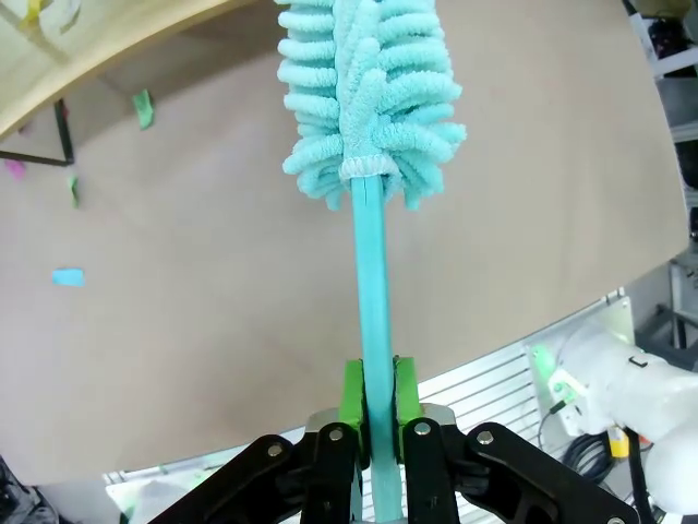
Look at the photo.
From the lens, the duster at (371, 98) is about 105 millimetres away.
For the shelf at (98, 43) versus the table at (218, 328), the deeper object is the table.
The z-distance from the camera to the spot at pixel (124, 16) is 221 millimetres.
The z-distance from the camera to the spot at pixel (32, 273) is 392 millimetres.
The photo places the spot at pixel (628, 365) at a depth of 478 millimetres.
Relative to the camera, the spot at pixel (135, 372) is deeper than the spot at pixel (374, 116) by 315 millimetres.
